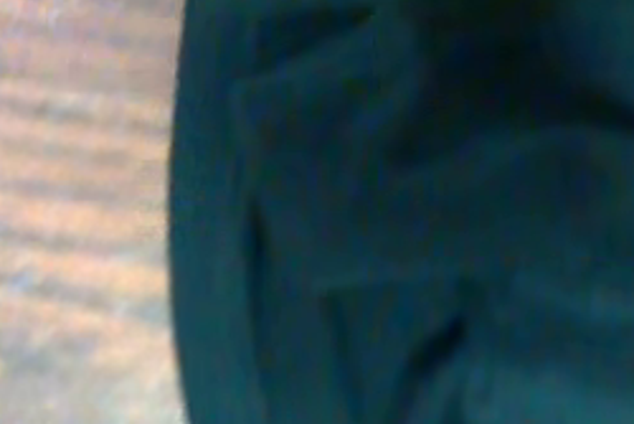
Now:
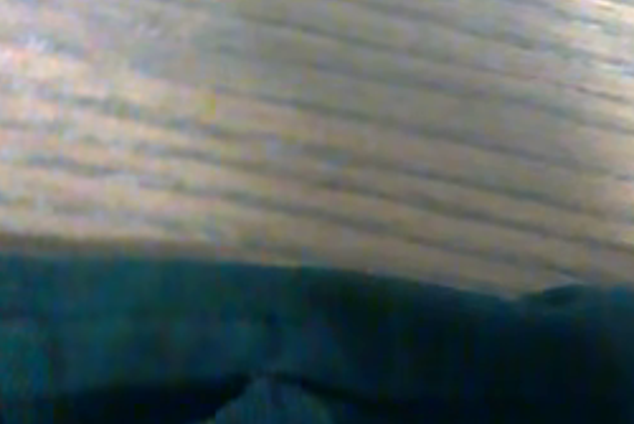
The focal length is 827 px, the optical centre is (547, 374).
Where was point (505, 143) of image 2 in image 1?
out of view
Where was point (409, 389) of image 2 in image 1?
[460, 14]
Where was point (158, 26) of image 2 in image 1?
out of view
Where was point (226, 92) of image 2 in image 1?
out of view
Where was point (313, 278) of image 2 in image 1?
out of view
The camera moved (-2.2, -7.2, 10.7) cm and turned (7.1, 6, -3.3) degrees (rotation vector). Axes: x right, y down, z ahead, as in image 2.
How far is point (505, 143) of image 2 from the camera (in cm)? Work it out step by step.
Same point in image 1: out of view, so can't triangulate
Depth ≈ 13.2 cm
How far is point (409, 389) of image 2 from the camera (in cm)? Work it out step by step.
Same point in image 1: (460, 14)
Lens distortion: small
Corrected for the turn = (460, 14) rotated by (-7.1, -6, 3.3) degrees = (395, 119)
Disparity in y = 119 − 389 = -270 px
Pixels from centre = 119 − 374 = -255 px
Depth = (focal length × move down − pixels from centre × move ahead) ÷ disparity = (827 × (-7.2) − (-255) × 10.7) ÷ (-270) = (-5954.4 − (-2728.5)) ÷ (-270) = -3225.9 ÷ (-270) = 11.9 cm
